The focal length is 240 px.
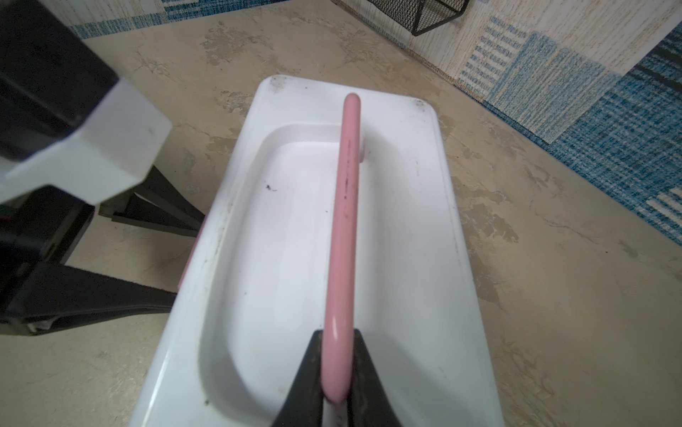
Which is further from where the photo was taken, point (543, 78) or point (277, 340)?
point (543, 78)

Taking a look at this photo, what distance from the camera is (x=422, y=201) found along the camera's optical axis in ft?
0.447

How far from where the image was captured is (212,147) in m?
0.306

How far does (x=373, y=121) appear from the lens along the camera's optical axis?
0.165 m

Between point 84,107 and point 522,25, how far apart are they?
0.527 m

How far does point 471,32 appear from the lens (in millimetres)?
424

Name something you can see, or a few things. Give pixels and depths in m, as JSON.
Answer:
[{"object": "pink handle", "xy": [345, 221], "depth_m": 0.085}]

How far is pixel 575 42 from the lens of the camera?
0.337 meters

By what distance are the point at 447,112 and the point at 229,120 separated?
0.342 meters

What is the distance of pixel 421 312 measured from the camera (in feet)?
0.355

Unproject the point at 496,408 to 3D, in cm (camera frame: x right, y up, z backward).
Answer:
(6.2, -7.3, -9.4)

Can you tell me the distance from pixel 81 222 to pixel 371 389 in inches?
7.54

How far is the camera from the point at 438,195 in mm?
140

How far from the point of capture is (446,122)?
0.387 meters

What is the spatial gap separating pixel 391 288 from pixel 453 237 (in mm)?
45

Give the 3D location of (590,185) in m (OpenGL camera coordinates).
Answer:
(0.375, 0.034, -0.355)

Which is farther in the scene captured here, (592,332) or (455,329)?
(592,332)

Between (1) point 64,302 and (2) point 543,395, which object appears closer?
(1) point 64,302
